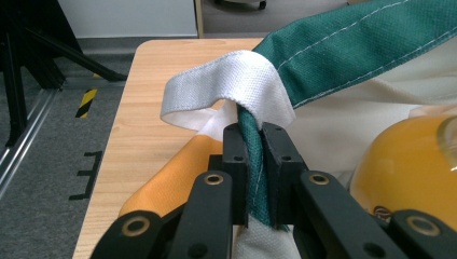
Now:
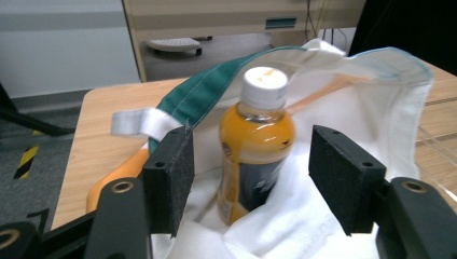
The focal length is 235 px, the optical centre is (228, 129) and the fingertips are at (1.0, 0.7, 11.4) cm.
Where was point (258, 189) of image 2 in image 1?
out of view
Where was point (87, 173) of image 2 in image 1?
[132, 155]
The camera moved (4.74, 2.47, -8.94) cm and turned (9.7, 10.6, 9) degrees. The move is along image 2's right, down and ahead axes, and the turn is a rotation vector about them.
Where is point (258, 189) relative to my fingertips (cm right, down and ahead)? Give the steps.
Match in image 1: out of view, so can't triangulate
Depth by eye ≈ 19.8 cm
Right of the camera = (x - centre x) × depth / focal length = (258 - 228) × 19.8 / 235 = 2.5 cm
Down from the camera = (y - centre y) × depth / focal length = (189 - 129) × 19.8 / 235 = 5.1 cm
From the fingertips = (right, down, depth) - fingertips = (2.5, 5.1, 19.8) - (1.0, 0.7, 11.4) = (1.5, 4.4, 8.4) cm
Between the fingers? no
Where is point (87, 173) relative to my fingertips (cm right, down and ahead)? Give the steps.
Match in image 1: (132, 155)
Lens distortion: small
With the camera's turn undone = (132, 155) rotated by (-9.7, -10.6, -9) degrees = (81, 222)
Disparity in y = 222 - 173 = 49 px
Pixels from centre = 222 - 129 = 93 px
Depth = (focal length × move down - pixels from centre × move ahead) / disparity = (235 × 2.47 - 93 × (-8.94)) / 49 = (580.45 - (-831.42)) / 49 = 1411.87 / 49 = 28.8 cm
Right of the camera ≈ -17.5 cm
Down from the camera ≈ 5.4 cm
From the fingertips = (right, down, depth) - fingertips = (-17.5, 5.4, 28.8) - (1.0, 0.7, 11.4) = (-18.5, 4.7, 17.4) cm
Between the fingers? no
